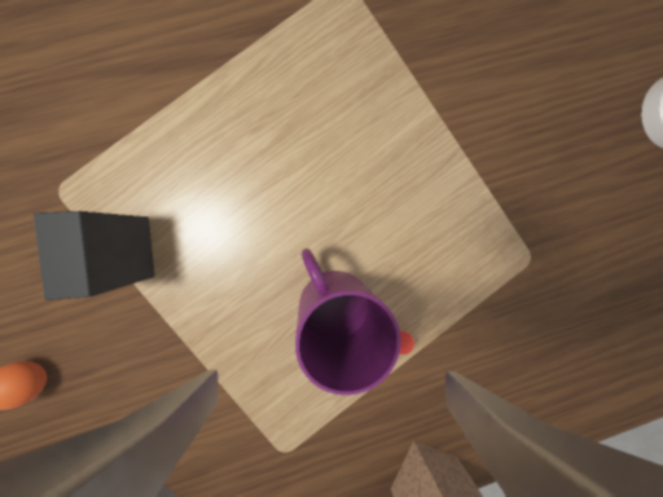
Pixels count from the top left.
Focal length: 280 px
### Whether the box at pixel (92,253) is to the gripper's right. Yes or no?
no

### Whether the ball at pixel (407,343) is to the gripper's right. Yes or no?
yes

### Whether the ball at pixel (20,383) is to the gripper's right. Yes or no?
no

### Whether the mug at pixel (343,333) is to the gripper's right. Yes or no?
yes

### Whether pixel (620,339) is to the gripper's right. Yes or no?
yes

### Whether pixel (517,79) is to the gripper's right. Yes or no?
yes

